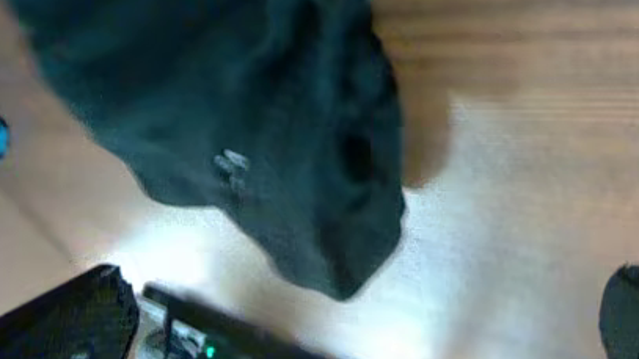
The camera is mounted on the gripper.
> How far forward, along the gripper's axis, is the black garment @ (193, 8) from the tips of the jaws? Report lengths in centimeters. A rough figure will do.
That'd be 10 centimeters.
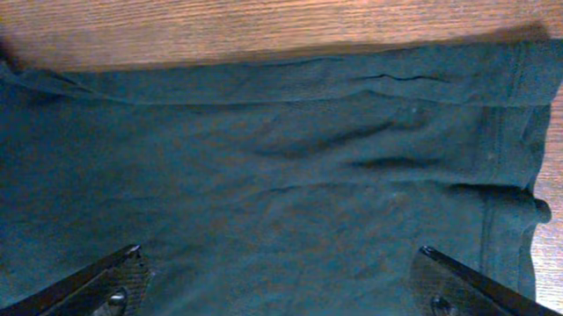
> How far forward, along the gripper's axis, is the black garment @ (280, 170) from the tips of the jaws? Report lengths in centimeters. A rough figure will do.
That'd be 11 centimeters.
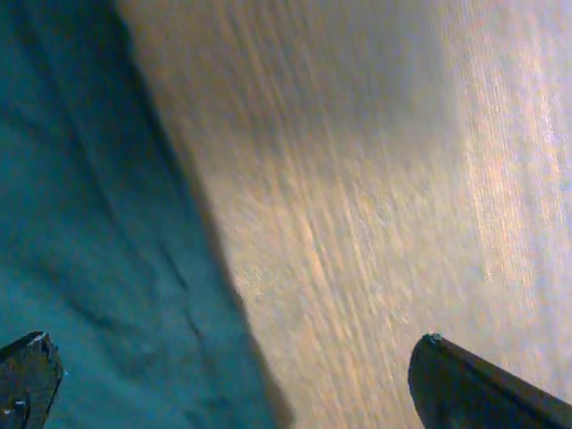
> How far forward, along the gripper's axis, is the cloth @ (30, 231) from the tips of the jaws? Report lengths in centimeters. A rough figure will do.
That'd be 4 centimeters.
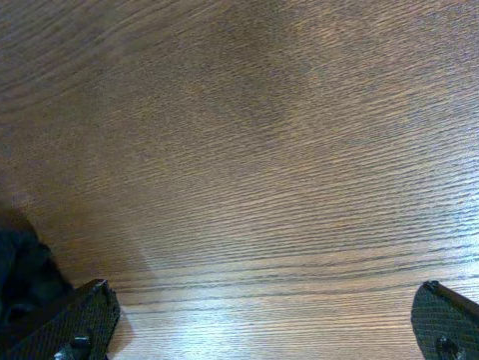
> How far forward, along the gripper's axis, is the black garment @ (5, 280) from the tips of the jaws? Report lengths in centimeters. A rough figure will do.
That'd be 9 centimeters.
